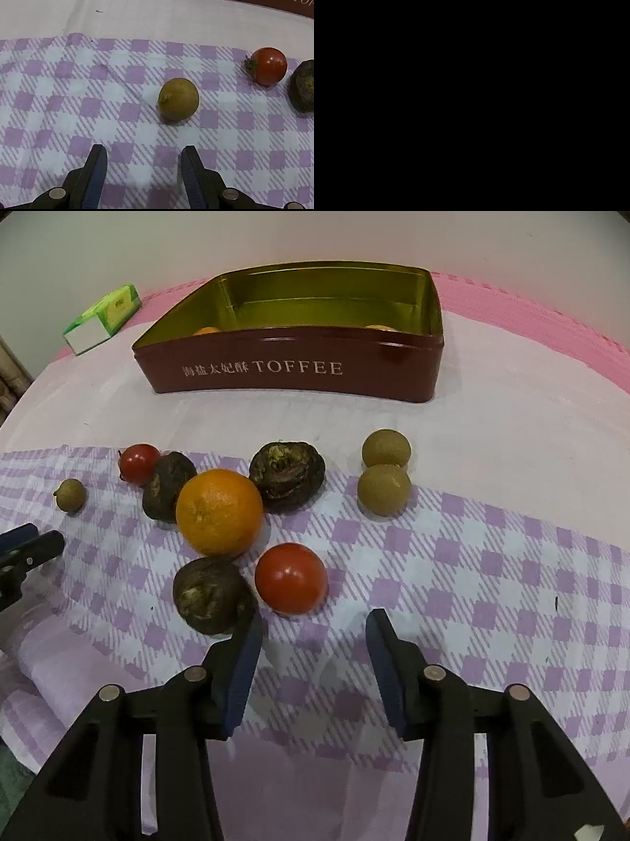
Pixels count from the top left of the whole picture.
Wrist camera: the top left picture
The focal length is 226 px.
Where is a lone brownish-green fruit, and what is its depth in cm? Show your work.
Position in the image: (178, 99)
Opposite edges: (178, 78), (178, 123)
Size in pixels = 123 - 78 = 45 px
Real size ~ 2.7 cm
Depth = focal length * real size / size in pixels = 226 * 2.7 / 45 = 13.6 cm
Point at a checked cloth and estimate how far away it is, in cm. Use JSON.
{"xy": [32, 100], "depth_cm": 14.3}
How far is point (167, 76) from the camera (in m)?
0.153
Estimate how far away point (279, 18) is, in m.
0.185
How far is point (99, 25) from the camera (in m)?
0.175
